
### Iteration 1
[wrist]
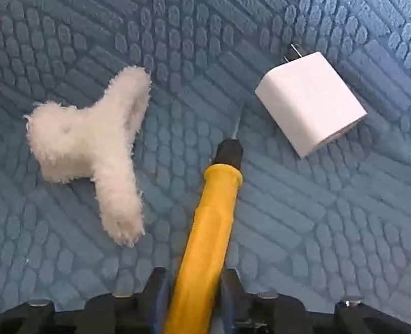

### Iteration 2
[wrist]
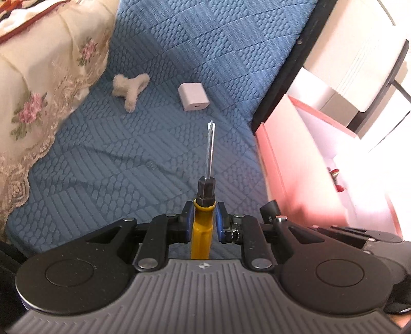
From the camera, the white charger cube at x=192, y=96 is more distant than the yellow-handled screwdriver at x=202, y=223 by 238 mm.
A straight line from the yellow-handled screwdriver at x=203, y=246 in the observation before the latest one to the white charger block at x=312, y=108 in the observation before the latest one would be 106 mm long.
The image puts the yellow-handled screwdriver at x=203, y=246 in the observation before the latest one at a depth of 164 mm.
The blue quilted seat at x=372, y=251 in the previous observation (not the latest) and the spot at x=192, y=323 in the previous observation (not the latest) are 107 mm apart.
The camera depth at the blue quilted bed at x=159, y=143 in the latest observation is 304 mm.
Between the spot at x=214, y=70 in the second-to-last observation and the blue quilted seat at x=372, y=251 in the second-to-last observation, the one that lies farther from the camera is the spot at x=214, y=70 in the second-to-last observation.
